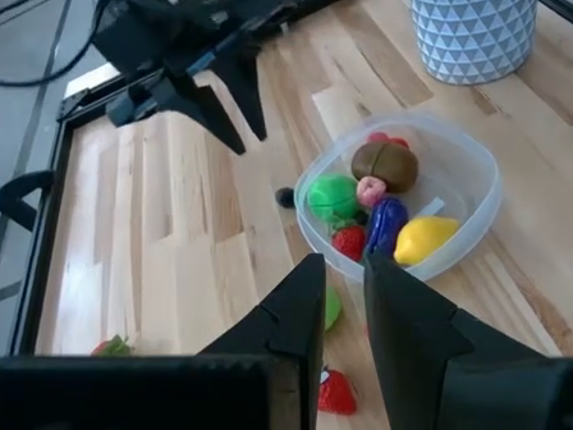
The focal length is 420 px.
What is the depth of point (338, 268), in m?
0.377
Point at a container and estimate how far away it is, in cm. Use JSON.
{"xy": [459, 178], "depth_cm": 41.4}
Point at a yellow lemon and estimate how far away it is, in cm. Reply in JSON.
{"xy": [429, 230], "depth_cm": 33.1}
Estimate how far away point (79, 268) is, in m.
0.518
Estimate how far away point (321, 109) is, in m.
0.541
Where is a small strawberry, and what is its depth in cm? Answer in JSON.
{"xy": [338, 402], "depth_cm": 31.4}
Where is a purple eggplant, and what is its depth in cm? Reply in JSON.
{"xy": [389, 216], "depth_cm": 36.6}
